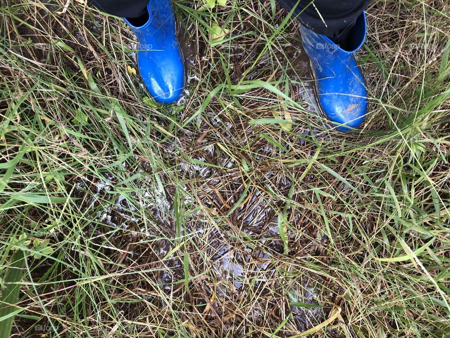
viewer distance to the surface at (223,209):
0.656 metres
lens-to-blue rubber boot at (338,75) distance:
0.640 metres
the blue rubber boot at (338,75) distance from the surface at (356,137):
0.117 metres
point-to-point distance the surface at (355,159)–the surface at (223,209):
0.257 metres
